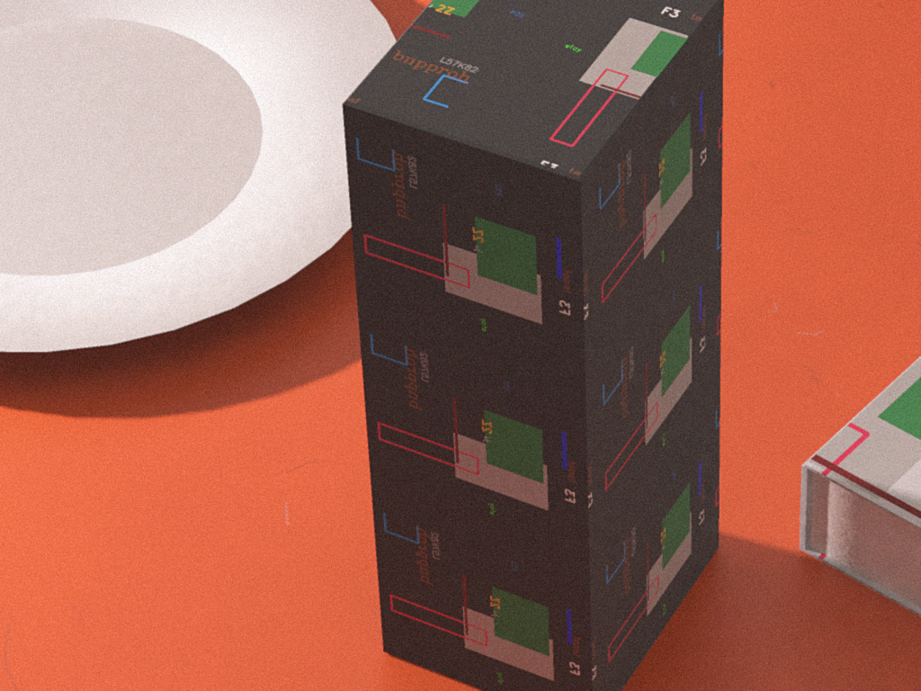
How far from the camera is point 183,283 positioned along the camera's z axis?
121.6cm

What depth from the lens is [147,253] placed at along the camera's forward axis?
1.239m

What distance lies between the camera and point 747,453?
117.1cm

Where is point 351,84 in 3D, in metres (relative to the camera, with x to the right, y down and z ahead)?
(-0.035, -0.084, 1.281)

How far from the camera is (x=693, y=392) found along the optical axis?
1.080 metres

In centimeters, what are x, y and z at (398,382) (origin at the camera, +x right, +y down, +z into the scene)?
(-1.6, 1.0, 104.0)

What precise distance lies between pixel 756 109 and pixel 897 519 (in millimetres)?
219

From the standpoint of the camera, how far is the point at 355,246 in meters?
1.014

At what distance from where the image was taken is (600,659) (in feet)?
3.541

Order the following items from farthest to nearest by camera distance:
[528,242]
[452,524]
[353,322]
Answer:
[353,322], [452,524], [528,242]

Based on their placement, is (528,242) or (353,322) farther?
(353,322)

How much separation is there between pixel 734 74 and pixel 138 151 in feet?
0.638

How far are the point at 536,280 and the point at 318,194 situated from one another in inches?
10.40

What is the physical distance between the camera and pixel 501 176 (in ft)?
3.185

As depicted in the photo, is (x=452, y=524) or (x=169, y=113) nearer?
(x=452, y=524)

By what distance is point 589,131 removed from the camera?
97.0cm

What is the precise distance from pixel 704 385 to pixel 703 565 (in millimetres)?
71

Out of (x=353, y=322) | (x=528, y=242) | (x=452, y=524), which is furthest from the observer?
(x=353, y=322)

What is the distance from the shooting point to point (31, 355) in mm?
1213

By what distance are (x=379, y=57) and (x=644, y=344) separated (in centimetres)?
28.0

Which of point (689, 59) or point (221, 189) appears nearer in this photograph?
point (689, 59)

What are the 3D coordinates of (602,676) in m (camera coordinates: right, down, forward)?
(0.038, 0.090, 1.085)

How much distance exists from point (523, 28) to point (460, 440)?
0.371 ft
